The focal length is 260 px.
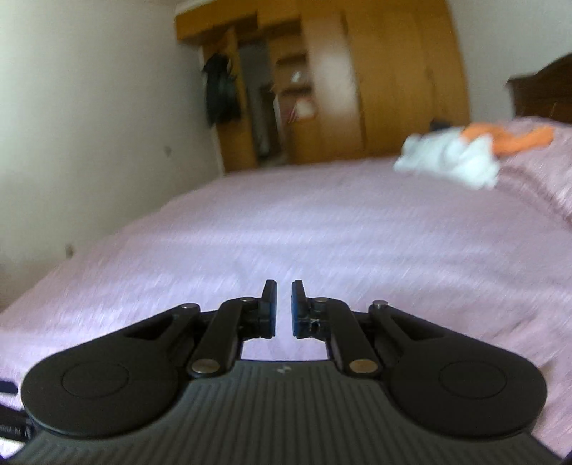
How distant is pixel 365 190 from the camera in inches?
32.36

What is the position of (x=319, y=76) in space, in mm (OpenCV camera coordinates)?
(331, -1426, 2289)

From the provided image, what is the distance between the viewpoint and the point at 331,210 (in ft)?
2.265

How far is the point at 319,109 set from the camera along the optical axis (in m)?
2.404

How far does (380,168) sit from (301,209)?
24.07 inches

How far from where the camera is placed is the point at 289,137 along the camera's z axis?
2717 millimetres

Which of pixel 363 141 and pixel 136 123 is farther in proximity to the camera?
pixel 363 141

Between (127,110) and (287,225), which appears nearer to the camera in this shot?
(287,225)

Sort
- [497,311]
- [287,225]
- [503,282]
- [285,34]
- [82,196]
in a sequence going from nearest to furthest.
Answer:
1. [497,311]
2. [503,282]
3. [287,225]
4. [82,196]
5. [285,34]

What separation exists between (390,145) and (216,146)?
195.9 centimetres

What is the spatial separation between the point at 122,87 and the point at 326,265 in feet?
7.193

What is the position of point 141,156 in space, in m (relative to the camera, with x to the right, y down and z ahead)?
(-1.185, -0.550, 1.907)

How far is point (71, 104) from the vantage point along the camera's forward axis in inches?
48.28

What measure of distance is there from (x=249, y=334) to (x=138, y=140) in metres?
2.269

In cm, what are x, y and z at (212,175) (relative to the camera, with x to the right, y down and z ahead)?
(-82.5, -54.6, 291.6)

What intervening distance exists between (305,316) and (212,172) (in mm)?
3010

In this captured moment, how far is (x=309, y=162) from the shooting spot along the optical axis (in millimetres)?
2705

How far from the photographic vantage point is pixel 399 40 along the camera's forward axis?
199.7 centimetres

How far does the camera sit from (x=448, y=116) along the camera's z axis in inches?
84.97

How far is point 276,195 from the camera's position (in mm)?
934

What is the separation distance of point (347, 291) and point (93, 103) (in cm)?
206.2

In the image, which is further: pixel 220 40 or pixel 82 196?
pixel 220 40

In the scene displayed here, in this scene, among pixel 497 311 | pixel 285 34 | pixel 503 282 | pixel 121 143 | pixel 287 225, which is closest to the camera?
pixel 497 311
